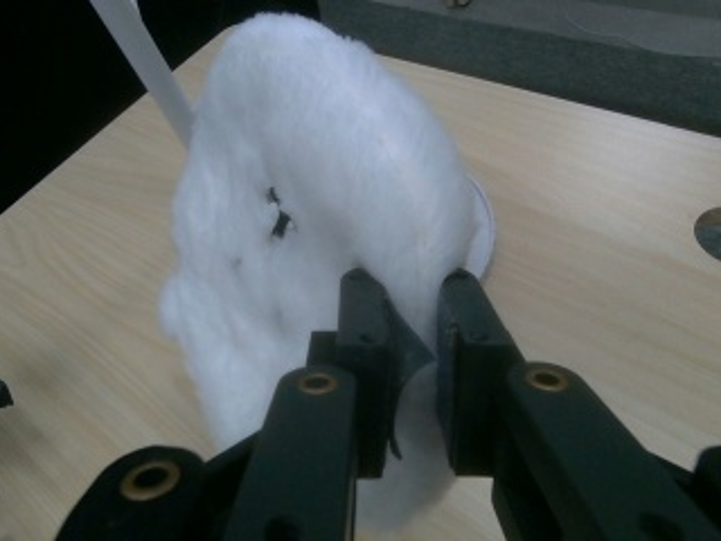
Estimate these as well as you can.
Prompt: What is the depth value of the fluffy white plush seen at 321,190? In cm, please. Number only.
Response: 10.5

Prompt: Which is nearer to us in this shot, the spot at 303,305 or the spot at 136,395?
Response: spot at 303,305

Prompt: Depth estimate for the spot at 210,188, please. In cm, please. Number only.
Response: 16.4

